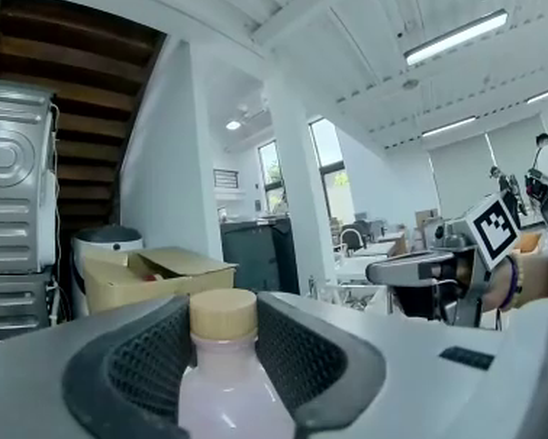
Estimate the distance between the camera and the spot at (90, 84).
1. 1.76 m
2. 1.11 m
2. 1.11 m
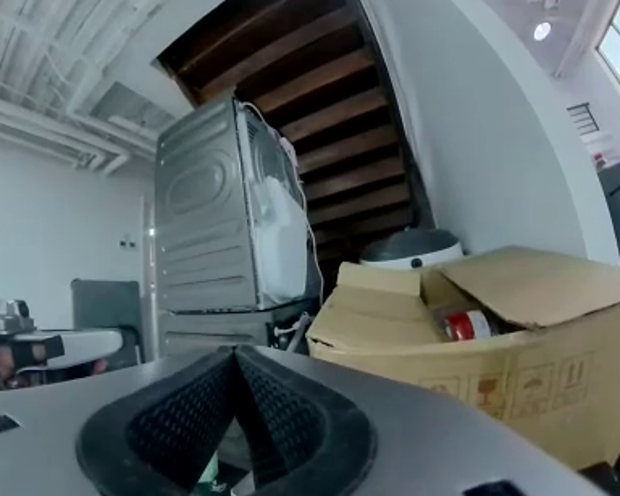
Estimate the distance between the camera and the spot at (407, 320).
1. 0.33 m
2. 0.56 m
2. 0.56 m
